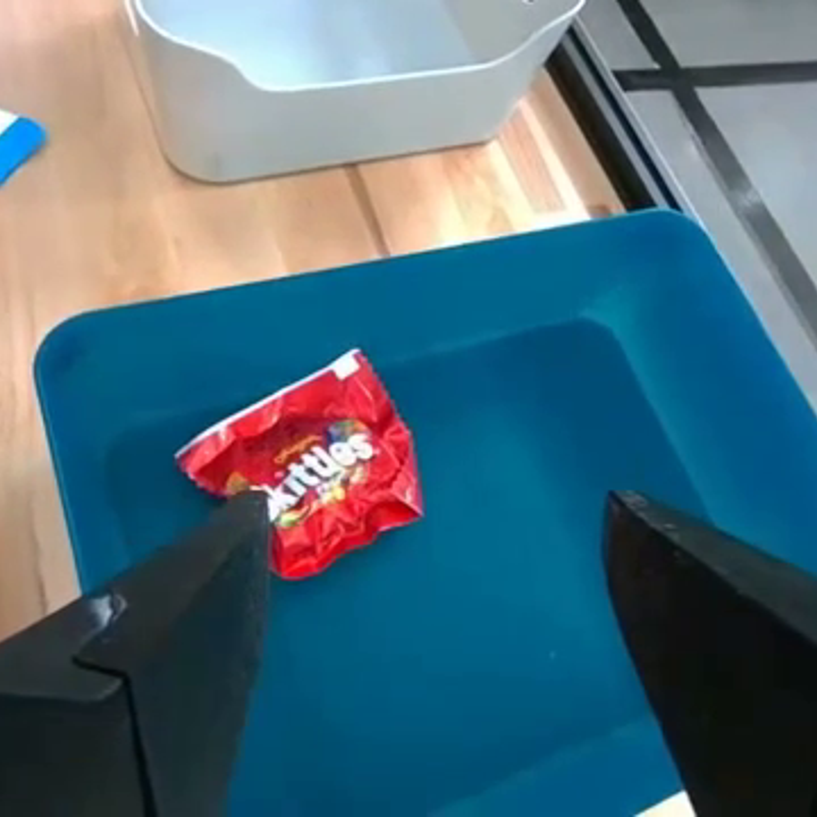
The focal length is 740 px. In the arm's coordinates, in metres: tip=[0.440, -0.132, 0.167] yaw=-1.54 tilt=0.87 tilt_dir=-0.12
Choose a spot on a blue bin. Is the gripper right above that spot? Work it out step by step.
Blue bin: at (731, 455)
Where the gripper would land: (332, 689)
Error right in the image ≈ 0.160 m
Error up in the image ≈ 0.093 m
Image right, in the arm's axes = (cos(yaw), sin(yaw)) = (cos(-1.54), sin(-1.54)) = (0.031, -1.000)
Image up, in the arm's axes = (-sin(yaw), cos(yaw)) = (1.000, 0.031)
Move = error right × image right + error up × image up = 0.160 × (0.031, -1.000) + 0.093 × (1.000, 0.031) = (0.098, -0.157) m
Goal = tip + move = (0.440, -0.132) + (0.098, -0.157) = (0.538, -0.289) m
Distance to move = √(0.098² + (-0.157)²) = 0.185 m
Lined up (within 0.02 m)? 0.185 ≥ 0.02, so no
